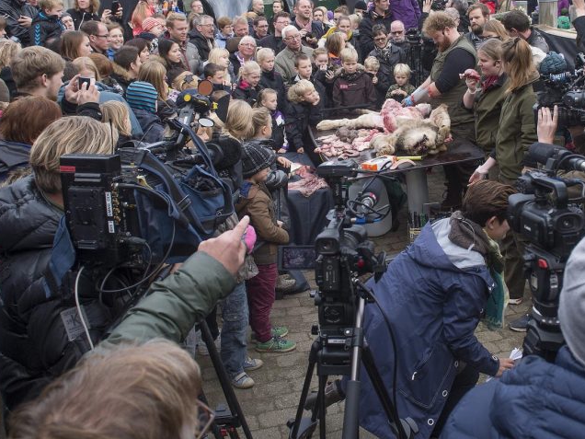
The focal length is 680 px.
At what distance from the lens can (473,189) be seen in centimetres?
319

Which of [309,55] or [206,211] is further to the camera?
[309,55]

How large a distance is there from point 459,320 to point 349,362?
54 centimetres

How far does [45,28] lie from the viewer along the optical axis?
8132 millimetres

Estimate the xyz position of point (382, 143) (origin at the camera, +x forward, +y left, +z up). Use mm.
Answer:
(6359, -843, 717)

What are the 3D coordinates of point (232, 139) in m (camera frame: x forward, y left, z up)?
(3.80, 0.33, 0.44)

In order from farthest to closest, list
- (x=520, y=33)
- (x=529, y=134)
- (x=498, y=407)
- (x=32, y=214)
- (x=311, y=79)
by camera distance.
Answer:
(x=311, y=79), (x=520, y=33), (x=529, y=134), (x=32, y=214), (x=498, y=407)

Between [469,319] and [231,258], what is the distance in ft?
4.26

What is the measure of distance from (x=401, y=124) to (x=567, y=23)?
1293 cm

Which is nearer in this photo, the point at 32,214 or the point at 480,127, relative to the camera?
the point at 32,214

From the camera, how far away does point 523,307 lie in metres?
5.38

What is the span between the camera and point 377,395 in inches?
122

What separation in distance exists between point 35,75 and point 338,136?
133 inches

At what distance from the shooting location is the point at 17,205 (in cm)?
257

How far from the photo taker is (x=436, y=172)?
8.99 meters

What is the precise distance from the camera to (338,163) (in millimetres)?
2981

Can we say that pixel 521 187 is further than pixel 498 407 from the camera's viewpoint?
Yes

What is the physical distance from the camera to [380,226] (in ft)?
23.2

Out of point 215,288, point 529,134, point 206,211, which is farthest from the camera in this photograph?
point 529,134

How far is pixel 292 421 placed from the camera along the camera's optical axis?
312 centimetres

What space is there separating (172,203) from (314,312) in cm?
322

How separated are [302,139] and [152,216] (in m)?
5.44

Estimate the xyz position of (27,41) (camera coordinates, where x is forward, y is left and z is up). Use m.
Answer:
(8.24, 3.09, 2.08)
